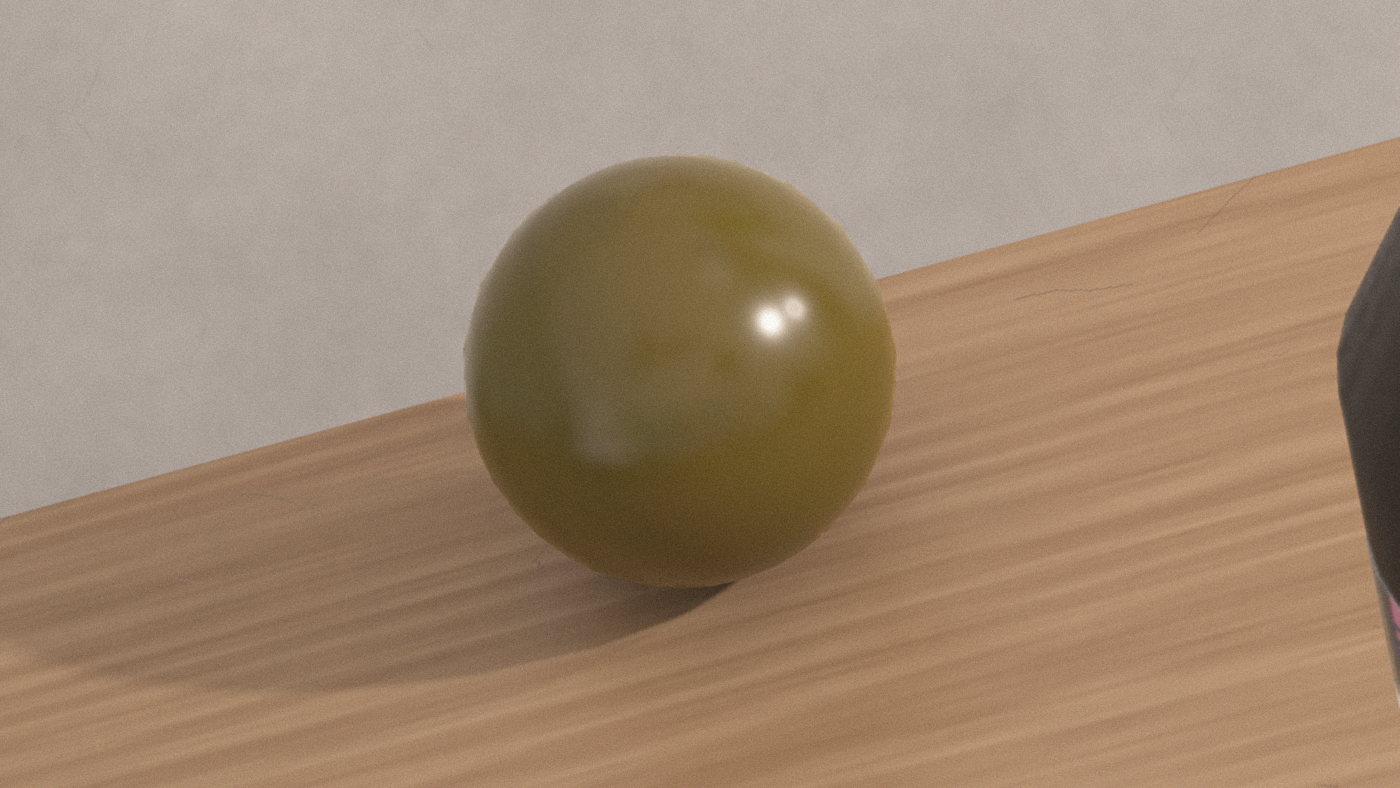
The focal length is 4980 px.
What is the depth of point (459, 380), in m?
1.034
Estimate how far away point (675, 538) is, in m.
0.634
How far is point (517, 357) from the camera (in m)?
0.633
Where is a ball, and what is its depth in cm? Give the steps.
Location: (679, 371)
Opposite edges: (513, 231), (843, 510)
Apparent size = √((843 - 513)² + (510 - 231)²) = 432 px
Physical size ≈ 5.6 cm
Distance = focal length · physical size / apparent size = 4980 · 5.6 / 432 = 64.6 cm
